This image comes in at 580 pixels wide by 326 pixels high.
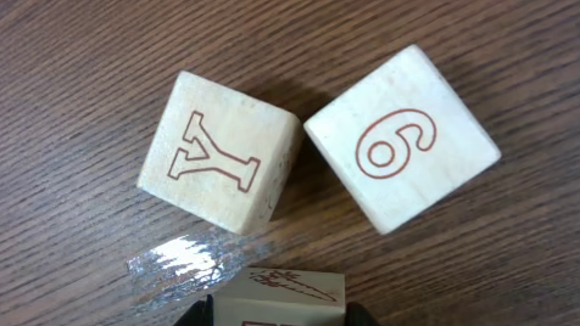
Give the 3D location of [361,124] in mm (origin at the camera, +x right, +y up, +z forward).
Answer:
(15, 8, 85)

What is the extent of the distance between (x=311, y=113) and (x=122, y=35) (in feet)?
0.22

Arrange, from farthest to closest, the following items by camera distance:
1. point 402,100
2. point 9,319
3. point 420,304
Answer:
point 9,319, point 420,304, point 402,100

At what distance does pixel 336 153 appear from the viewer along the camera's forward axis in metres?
0.09

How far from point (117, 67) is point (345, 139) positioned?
8.5 centimetres

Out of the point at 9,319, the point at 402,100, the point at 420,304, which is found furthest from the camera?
the point at 9,319

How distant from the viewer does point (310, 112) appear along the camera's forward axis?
11.7 centimetres

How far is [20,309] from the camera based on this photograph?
13.1 centimetres

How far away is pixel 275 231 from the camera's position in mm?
117

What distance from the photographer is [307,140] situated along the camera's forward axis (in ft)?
0.38

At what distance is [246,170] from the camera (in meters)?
0.09

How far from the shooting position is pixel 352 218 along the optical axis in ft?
0.37

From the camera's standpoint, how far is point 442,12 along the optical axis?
0.11 metres

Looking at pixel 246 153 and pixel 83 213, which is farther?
pixel 83 213

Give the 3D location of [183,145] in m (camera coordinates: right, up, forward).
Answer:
(-0.025, 0.004, 0.091)

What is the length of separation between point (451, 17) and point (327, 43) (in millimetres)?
35

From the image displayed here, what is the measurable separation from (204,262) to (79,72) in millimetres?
76

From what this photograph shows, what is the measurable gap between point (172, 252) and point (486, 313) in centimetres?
9.3

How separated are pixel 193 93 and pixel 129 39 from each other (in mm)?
52

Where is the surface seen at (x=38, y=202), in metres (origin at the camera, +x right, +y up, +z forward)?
(-0.086, -0.013, 0.131)

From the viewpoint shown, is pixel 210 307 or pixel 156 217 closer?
pixel 210 307

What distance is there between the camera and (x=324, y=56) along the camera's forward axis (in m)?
0.12
